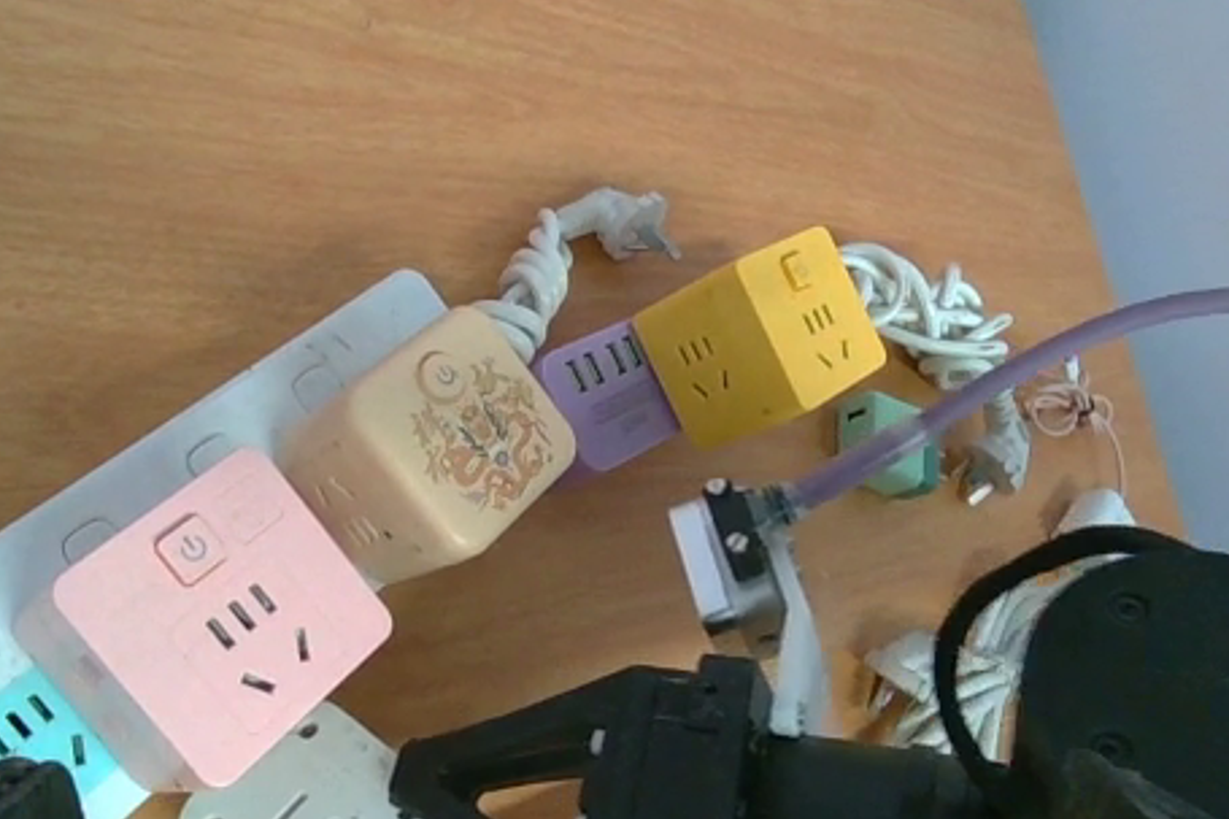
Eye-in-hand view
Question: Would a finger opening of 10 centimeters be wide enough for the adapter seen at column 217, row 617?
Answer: yes

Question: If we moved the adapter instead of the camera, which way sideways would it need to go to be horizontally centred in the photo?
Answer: right

